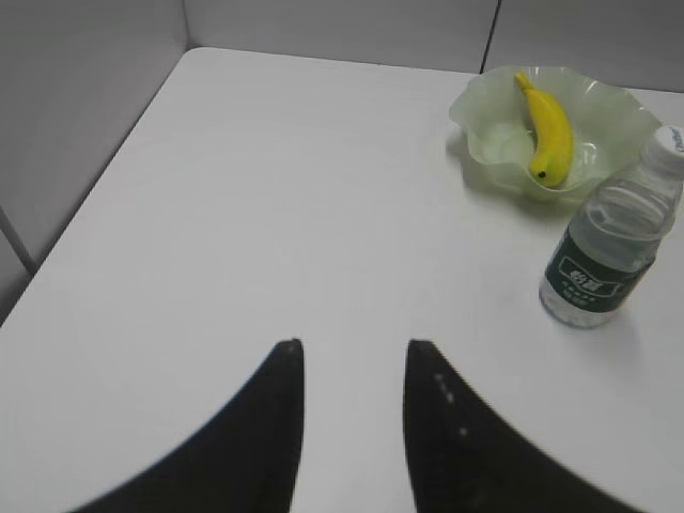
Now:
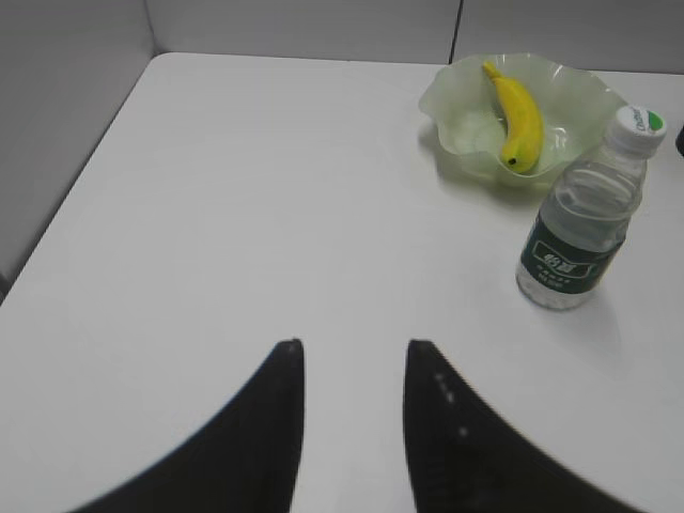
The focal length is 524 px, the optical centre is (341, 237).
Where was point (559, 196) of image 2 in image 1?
[590, 212]
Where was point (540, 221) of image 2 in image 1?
[568, 237]
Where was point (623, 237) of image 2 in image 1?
[653, 259]
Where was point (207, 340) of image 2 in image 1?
[226, 335]
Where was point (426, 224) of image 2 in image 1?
[450, 233]
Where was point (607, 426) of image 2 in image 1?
[625, 450]
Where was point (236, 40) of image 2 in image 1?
[269, 38]
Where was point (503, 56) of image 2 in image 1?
[537, 68]
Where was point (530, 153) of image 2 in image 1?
[560, 167]
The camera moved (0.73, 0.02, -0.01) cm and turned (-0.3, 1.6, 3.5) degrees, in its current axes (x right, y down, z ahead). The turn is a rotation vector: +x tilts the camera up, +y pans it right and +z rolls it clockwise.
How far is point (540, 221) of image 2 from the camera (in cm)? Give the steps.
In image 1: (568, 237)
Lens distortion: small
Without the rotation = (568, 237) rotated by (0.3, -1.6, -3.5) degrees = (550, 221)
Shift in x = 550 - 540 = 10 px
Pixels from centre = 550 - 341 = 209 px
Depth = (focal length * move right - pixels from centre * move ahead) / shift = (524 * 0.73 - 209 * (-0.01)) / 10 = (382.52 - (-2.09)) / 10 = 384.61 / 10 = 38.5 cm
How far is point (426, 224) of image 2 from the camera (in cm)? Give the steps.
In image 1: (450, 233)
Lens distortion: small
Without the rotation = (450, 233) rotated by (0.3, -1.6, -3.5) degrees = (434, 224)
Shift in x = 434 - 426 = 8 px, too small to triangulate
Estimated depth ~ 49.3 cm
